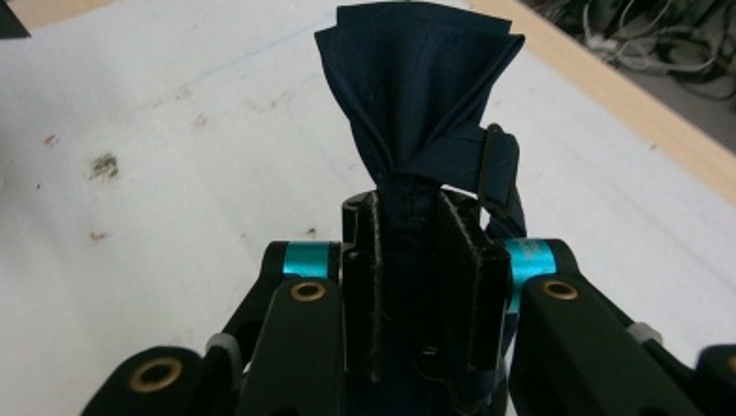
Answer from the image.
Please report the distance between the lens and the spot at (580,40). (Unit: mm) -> 1398 millimetres.
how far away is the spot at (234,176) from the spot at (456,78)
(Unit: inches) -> 8.8 inches.
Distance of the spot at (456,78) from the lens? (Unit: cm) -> 9.4 centimetres.
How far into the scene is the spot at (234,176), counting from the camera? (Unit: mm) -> 285 millimetres.
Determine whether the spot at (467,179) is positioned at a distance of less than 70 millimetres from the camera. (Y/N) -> N.
